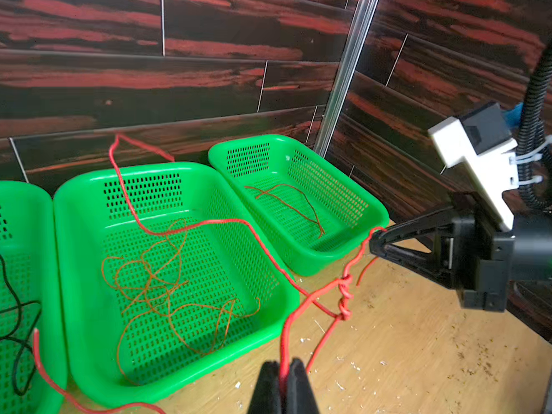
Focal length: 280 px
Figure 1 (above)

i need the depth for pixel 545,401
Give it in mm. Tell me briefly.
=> About 450mm from the camera.
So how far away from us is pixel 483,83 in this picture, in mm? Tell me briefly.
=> Roughly 576mm.
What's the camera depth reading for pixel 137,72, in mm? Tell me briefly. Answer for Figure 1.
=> It's about 472mm away.
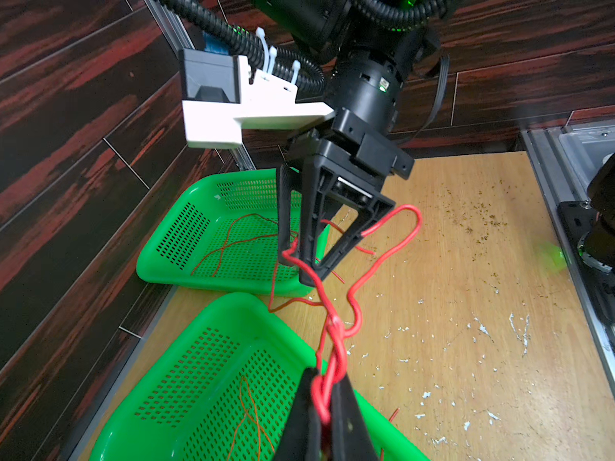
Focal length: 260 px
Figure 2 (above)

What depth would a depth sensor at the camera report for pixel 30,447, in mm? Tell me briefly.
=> Close to 395mm.
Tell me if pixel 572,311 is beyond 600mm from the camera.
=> No.
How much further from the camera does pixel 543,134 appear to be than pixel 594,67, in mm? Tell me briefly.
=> It's 89mm deeper.
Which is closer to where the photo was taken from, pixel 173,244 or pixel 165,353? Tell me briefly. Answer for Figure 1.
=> That would be pixel 165,353.
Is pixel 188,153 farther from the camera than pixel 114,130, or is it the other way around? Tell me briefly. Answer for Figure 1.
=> Looks like pixel 188,153.
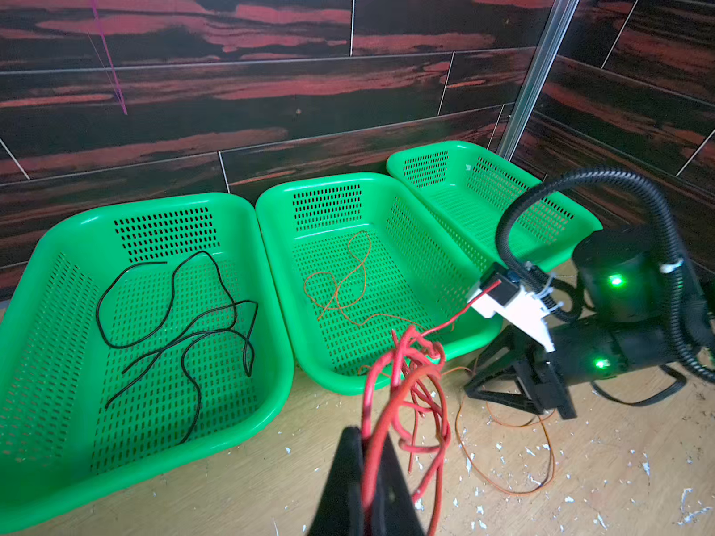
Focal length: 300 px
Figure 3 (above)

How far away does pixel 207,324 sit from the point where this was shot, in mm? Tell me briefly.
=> Close to 435mm.
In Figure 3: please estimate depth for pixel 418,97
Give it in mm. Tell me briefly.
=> 601mm.
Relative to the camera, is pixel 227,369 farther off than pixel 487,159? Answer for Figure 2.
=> No.
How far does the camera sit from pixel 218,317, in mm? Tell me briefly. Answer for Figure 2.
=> 390mm.
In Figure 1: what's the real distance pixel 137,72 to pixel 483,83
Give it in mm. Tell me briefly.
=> They're about 660mm apart.
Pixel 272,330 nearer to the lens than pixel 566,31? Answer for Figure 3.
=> Yes.
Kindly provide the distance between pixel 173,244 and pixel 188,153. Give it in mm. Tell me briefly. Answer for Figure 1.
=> 206mm
